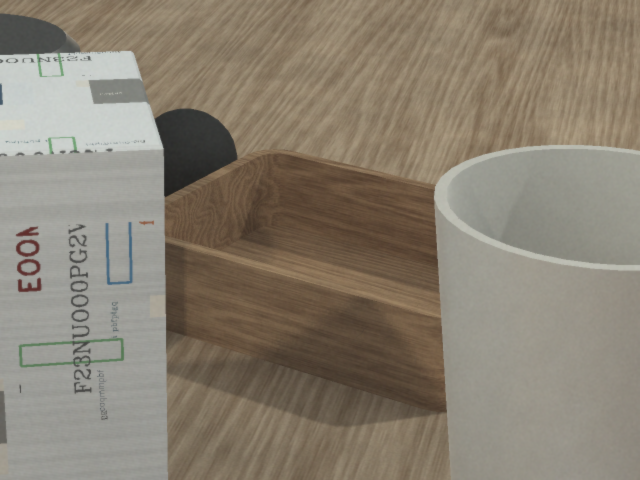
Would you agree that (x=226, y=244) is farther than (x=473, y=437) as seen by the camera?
Yes

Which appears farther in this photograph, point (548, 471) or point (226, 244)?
point (226, 244)

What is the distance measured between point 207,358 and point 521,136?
270 mm

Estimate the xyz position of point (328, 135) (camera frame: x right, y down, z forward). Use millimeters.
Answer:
(4, -49, 789)

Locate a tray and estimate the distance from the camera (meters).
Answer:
(321, 241), 0.666 meters

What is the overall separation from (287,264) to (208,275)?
0.07m

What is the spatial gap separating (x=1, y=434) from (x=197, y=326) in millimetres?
225

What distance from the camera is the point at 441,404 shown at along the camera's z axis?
1.793 feet

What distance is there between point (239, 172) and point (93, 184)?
0.31m

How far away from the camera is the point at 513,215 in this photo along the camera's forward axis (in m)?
0.45

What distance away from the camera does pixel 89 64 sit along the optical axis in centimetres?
39.6

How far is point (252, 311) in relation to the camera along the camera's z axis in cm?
57.3

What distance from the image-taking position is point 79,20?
37.64 inches

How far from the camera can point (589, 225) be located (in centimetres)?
45.5

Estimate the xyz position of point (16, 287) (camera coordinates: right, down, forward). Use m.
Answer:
(-0.064, 0.010, 0.352)

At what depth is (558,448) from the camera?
15.87 inches

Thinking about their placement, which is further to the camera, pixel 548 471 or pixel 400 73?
pixel 400 73

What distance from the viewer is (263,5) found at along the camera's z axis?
39.17 inches
